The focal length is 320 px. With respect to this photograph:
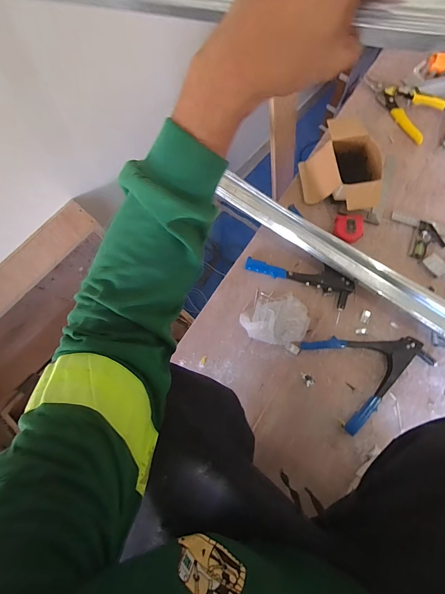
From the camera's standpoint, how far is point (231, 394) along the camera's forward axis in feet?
1.456

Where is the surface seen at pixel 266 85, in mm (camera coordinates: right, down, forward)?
(30, -143, 220)

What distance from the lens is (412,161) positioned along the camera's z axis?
0.796 meters

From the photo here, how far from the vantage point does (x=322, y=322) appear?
729 millimetres

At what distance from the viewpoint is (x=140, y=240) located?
0.852ft

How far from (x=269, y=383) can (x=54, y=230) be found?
636 millimetres

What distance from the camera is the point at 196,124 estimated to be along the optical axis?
23.0 centimetres

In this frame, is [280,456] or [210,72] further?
[280,456]

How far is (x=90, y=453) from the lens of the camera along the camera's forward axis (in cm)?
22.0

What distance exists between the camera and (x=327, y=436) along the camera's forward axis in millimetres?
672

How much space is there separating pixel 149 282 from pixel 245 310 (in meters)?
0.475

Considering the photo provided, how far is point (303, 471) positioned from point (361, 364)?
0.255 m

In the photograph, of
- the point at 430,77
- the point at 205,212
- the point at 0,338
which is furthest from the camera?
the point at 0,338

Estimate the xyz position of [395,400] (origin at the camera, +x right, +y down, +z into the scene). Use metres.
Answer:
(0.364, 0.218, 0.679)

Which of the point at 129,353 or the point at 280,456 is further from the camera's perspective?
the point at 280,456

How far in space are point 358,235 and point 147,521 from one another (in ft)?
2.211

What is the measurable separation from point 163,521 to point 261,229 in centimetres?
61.1

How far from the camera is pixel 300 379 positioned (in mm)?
699

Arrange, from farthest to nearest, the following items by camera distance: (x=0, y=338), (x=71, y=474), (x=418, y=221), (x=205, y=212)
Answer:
(x=0, y=338) → (x=418, y=221) → (x=205, y=212) → (x=71, y=474)

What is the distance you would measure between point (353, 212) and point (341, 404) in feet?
1.413

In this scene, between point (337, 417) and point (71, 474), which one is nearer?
point (71, 474)

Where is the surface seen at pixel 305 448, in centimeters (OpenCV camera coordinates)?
(17.2, 31.4, 66.8)

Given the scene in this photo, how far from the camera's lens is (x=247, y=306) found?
739mm
